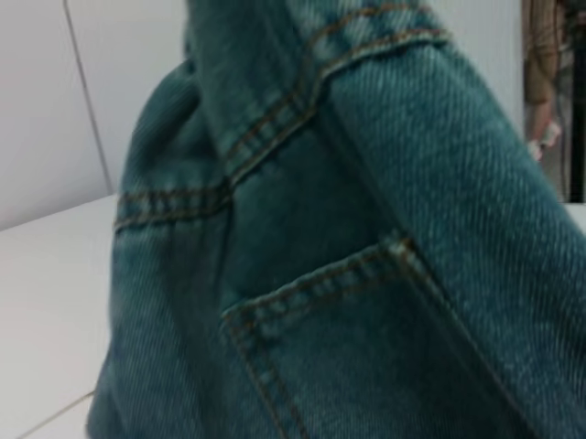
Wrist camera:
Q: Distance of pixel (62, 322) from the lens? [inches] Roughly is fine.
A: 20 inches.
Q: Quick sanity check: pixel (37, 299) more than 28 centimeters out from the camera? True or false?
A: True.
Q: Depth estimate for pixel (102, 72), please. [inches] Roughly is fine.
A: 37 inches.
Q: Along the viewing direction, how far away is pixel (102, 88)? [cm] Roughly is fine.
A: 93 centimeters.
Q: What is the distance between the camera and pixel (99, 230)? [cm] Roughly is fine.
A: 79 centimeters.
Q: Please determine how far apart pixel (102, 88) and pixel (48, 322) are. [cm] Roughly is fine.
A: 54 centimeters.
